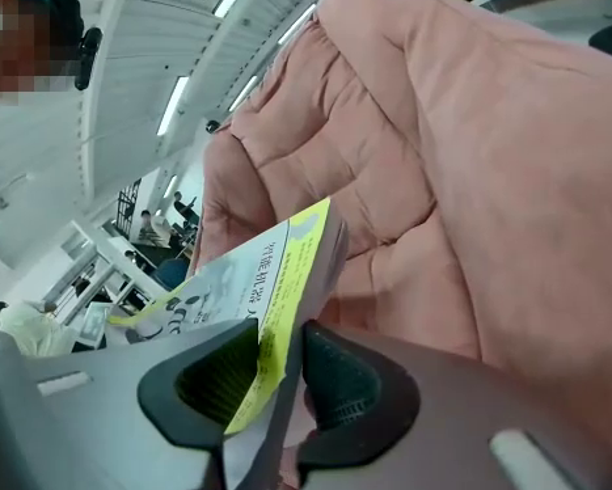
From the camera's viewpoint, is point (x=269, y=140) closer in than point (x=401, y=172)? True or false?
false
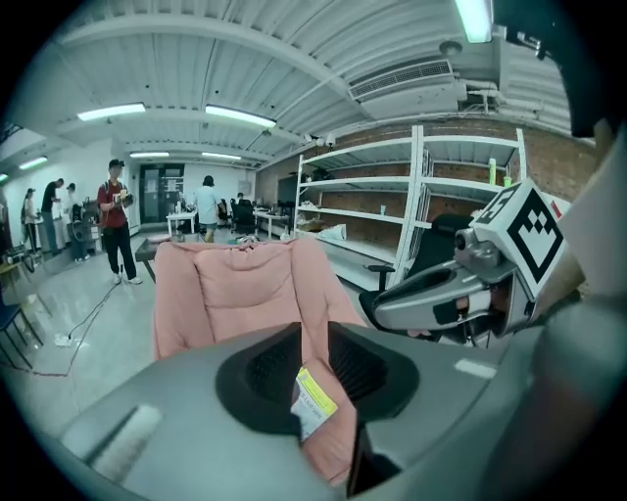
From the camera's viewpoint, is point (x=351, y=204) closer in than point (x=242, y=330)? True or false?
false
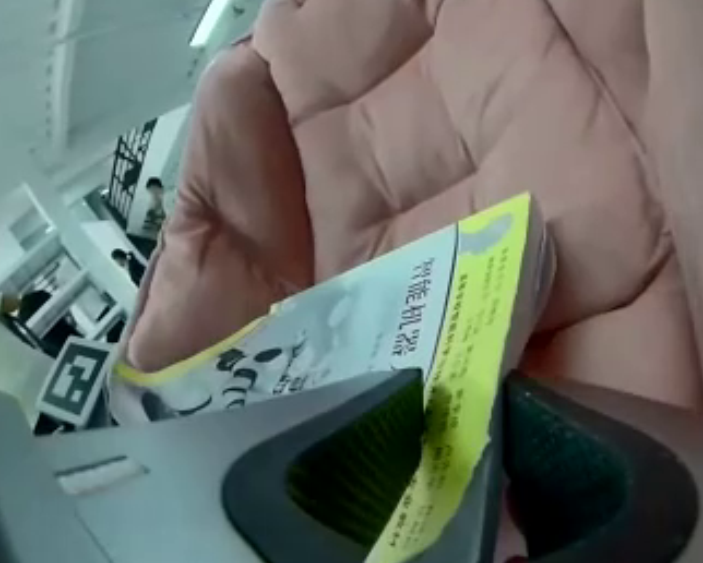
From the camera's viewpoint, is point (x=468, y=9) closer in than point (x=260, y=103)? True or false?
true
